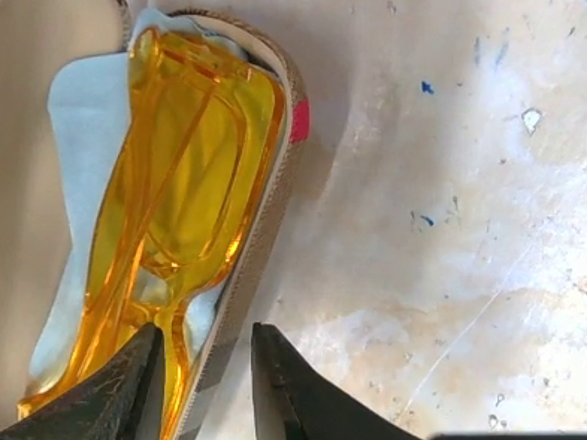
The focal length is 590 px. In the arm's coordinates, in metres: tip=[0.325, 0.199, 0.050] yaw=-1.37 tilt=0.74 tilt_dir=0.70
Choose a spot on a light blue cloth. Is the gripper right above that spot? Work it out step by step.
Light blue cloth: at (87, 102)
Spot straight below the gripper: (210, 334)
Offset right in the image: about -0.030 m
Offset up in the image: about 0.058 m
Image right, in the arm's axes = (cos(yaw), sin(yaw)) = (cos(-1.37), sin(-1.37)) = (0.199, -0.980)
Image up, in the arm's axes = (-sin(yaw), cos(yaw)) = (0.980, 0.199)
Move = offset right * image right + offset up * image up = -0.030 * (0.199, -0.980) + 0.058 * (0.980, 0.199) = (0.051, 0.041) m
New position = tip + move = (0.325, 0.199) + (0.051, 0.041) = (0.376, 0.240) m
Length of the move = sqrt(0.051^2 + 0.041^2) = 0.065 m
Lined up (within 0.02 m)? 0.065 >= 0.02, so no
